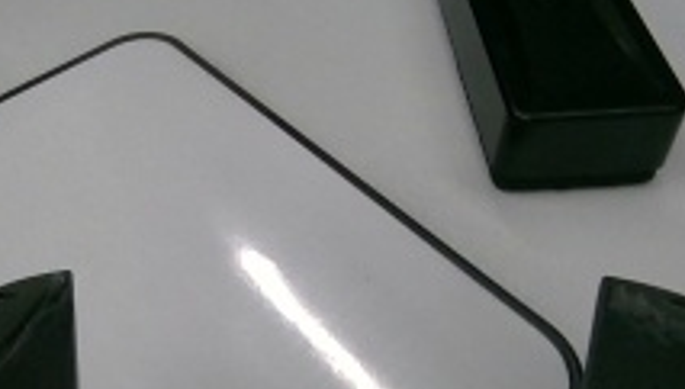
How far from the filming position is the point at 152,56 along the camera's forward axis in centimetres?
25.9

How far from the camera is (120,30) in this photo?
0.904 ft

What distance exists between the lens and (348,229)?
20.1cm

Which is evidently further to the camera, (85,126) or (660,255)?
(85,126)

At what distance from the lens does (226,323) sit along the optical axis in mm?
179

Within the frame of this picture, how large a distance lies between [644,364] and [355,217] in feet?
0.399

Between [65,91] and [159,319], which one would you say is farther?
[65,91]

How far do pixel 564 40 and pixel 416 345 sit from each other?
0.104 meters

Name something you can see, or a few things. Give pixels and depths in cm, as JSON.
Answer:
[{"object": "block", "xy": [554, 33], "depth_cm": 22.1}, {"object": "board", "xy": [127, 310], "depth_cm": 18.1}]

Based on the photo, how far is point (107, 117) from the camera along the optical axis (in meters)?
0.236

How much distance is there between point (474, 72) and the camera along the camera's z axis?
23.0 cm

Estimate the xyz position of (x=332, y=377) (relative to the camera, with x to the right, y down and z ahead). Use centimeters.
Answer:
(-0.3, 4.5, 16.8)

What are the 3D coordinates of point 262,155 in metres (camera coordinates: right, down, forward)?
(-0.026, -0.012, 0.222)

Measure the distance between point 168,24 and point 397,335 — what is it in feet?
0.547

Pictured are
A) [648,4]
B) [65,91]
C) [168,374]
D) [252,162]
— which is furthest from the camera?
[648,4]

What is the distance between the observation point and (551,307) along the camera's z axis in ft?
0.614

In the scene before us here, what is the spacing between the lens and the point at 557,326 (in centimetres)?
18.3

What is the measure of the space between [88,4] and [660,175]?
0.735 ft
